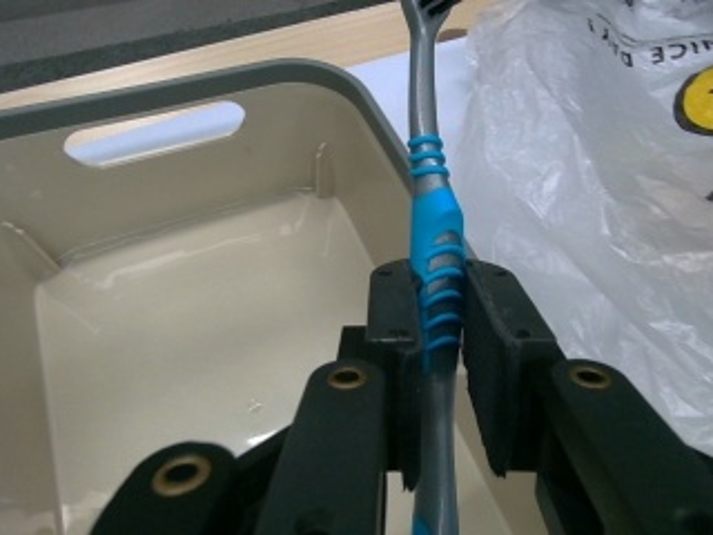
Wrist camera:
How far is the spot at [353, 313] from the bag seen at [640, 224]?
about 6 in
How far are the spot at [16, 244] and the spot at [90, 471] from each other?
about 5 in
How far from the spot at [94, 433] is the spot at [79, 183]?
about 5 in
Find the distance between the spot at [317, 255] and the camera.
about 11 in
